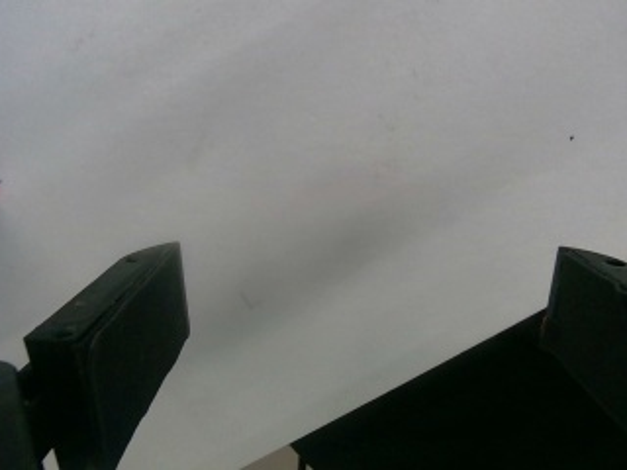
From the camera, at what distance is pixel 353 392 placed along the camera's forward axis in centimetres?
17.2

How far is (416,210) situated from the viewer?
15.7 cm

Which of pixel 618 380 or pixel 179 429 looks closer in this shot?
pixel 618 380

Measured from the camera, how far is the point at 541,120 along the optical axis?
0.491 ft

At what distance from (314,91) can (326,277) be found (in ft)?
0.222

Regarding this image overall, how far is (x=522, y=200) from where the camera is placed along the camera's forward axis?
6.12 inches

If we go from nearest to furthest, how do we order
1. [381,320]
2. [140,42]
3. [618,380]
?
[618,380], [140,42], [381,320]

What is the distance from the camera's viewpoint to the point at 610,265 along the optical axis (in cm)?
8.0

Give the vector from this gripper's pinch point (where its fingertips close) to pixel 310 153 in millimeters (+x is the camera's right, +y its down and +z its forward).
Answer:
(-13, -37, 39)

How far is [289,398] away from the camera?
0.173 metres

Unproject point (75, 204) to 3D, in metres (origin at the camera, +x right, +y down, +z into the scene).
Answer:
(-0.087, -0.011, 0.157)

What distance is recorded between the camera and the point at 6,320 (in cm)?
16.6

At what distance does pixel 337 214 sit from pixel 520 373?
3.96 inches

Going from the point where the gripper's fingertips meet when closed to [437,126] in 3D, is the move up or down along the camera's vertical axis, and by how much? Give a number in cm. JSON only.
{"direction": "up", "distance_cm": 4.6}

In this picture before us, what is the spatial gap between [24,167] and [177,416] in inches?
4.40

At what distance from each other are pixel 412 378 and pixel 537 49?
0.131 m

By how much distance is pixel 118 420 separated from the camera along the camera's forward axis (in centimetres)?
7.0

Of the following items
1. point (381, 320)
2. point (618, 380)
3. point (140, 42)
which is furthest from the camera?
point (381, 320)

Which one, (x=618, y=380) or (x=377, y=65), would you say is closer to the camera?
(x=618, y=380)

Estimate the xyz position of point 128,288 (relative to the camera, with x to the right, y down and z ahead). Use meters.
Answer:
(-0.034, 0.010, 0.078)

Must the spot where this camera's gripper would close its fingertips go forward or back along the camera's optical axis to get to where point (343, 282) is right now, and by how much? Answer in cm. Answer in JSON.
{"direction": "forward", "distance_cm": 4.9}

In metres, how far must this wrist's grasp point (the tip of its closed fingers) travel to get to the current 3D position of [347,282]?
0.050

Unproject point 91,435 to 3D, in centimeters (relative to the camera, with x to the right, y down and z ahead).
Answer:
(-3.3, 3.0, 6.4)

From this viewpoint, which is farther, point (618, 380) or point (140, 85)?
point (140, 85)

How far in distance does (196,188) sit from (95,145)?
0.127 ft

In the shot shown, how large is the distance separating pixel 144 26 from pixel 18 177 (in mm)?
71

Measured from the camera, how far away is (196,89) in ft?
0.487
